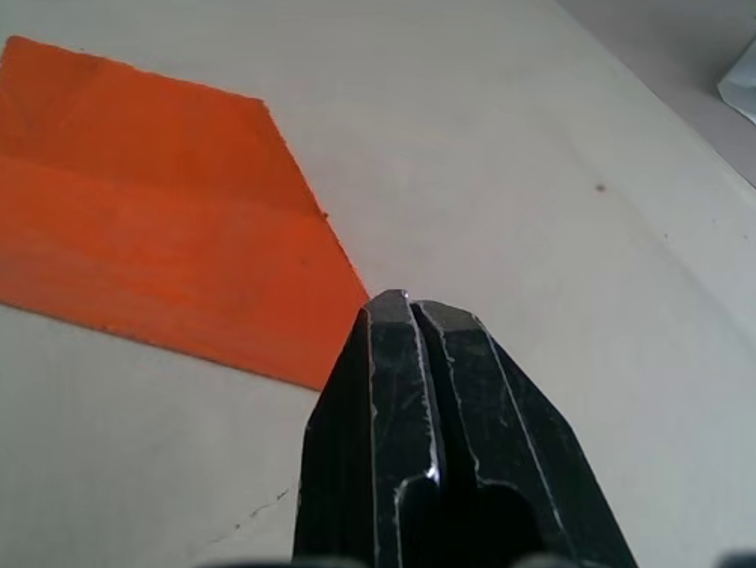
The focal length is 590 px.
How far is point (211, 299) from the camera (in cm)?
16.5
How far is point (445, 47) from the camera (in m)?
0.235
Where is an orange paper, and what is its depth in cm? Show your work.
Position in the image: (130, 202)
Edges: (126, 337), (195, 84)
Apparent span = √((195 − 126)² + (337 − 84)²) = 262 px
Actual span ≈ 7.4 cm
Distance from the camera = focal length × actual span / apparent span = 590 × 7.4 / 262 = 16.7 cm
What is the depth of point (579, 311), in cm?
17.7
